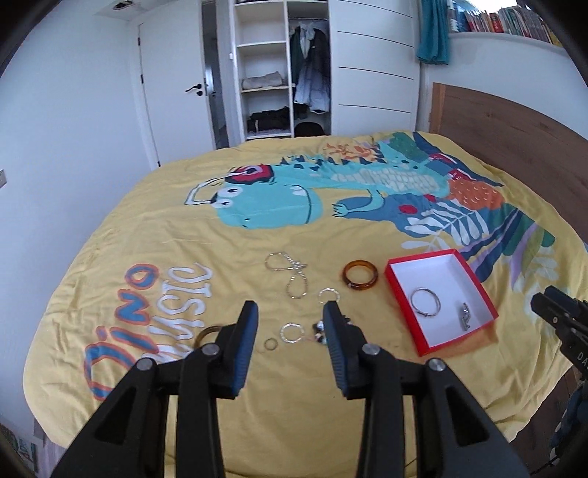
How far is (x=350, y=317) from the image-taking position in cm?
38.5

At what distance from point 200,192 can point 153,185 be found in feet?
1.161

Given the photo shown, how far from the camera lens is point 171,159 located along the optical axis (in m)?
1.950

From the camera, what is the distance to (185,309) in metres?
0.397

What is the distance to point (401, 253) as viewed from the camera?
0.492 metres

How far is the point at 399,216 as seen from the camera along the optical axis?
603 mm

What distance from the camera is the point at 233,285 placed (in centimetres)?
45.2

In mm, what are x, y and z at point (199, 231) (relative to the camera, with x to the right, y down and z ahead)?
(-254, -46, 588)

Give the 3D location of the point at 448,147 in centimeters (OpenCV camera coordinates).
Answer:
(80.7, -51.6, 86.2)

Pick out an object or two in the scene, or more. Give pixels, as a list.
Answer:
- small silver ring [291,332]

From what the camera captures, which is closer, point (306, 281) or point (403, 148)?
point (306, 281)

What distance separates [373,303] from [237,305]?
0.846ft

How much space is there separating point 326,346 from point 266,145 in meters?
1.077

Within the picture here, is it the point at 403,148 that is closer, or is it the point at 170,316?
the point at 170,316

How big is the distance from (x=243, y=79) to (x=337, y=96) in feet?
2.424

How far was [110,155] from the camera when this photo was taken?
1372mm

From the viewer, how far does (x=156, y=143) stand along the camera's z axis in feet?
6.142
